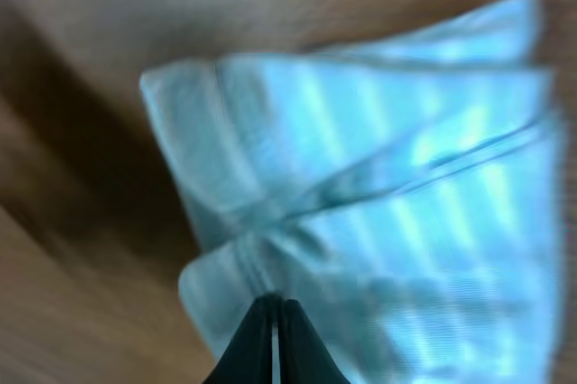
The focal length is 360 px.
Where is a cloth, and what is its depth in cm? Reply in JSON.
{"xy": [364, 155], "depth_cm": 11.7}
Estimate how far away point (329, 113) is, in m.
0.12
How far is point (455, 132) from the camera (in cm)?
10.4
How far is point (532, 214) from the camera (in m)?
0.11
